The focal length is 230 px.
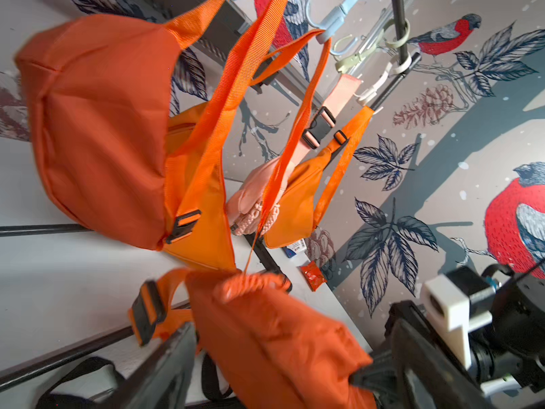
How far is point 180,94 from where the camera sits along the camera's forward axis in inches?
24.17

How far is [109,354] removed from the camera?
0.32m

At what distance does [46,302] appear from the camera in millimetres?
326

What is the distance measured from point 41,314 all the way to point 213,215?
0.789ft

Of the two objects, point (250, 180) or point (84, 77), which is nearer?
point (84, 77)

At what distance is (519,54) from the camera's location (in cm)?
52.3

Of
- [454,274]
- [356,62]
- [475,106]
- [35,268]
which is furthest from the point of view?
[475,106]

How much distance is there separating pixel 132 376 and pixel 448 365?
9.4 centimetres

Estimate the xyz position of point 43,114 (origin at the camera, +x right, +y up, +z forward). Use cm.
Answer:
(-19.2, 7.2, 21.0)

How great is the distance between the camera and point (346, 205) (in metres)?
0.81

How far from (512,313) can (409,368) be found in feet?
0.77

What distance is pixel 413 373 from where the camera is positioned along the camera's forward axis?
0.08m

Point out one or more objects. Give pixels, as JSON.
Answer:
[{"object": "bag", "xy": [277, 336]}]

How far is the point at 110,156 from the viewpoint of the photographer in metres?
0.24

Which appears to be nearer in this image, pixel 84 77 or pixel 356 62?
pixel 84 77

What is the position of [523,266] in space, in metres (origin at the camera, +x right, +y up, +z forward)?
(0.632, -0.145, 0.525)

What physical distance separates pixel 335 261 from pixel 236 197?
20.64 inches

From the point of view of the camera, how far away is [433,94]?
2.119 feet
